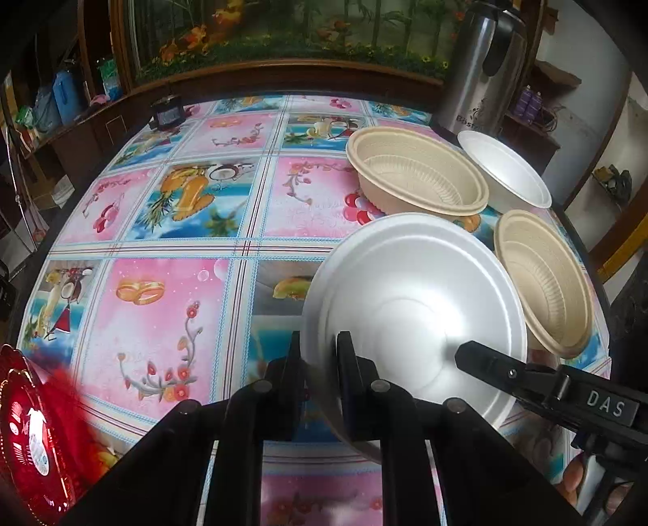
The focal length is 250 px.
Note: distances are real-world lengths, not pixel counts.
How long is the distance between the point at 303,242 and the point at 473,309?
0.434 ft

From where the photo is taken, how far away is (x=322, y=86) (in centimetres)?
83.4

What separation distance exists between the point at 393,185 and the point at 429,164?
0.124 meters

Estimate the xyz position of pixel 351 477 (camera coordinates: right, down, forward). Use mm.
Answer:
(17, 115, 105)

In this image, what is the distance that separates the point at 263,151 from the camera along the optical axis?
26.4 centimetres

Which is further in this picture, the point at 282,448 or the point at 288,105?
the point at 288,105

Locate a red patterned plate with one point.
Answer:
[32,441]

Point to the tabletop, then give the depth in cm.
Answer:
[170,283], 16.4 cm

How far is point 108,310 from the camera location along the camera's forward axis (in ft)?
0.476

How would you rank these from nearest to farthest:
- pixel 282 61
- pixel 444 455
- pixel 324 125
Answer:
pixel 444 455 → pixel 324 125 → pixel 282 61

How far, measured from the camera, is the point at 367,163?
0.234m

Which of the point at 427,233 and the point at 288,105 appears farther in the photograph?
the point at 288,105

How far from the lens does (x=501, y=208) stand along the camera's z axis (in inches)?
8.91

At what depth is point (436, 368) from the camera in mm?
135

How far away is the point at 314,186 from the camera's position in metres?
0.230

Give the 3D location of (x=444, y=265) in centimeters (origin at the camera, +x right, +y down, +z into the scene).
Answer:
(7.7, -0.5, 14.4)

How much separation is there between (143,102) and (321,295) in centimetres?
132.7

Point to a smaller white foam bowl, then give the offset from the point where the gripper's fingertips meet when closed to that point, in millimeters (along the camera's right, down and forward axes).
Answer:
(504,170), offset (261, -182, 131)

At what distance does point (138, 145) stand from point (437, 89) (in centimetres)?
116.5

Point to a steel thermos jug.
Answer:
(478, 68)

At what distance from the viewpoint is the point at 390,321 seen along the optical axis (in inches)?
5.69
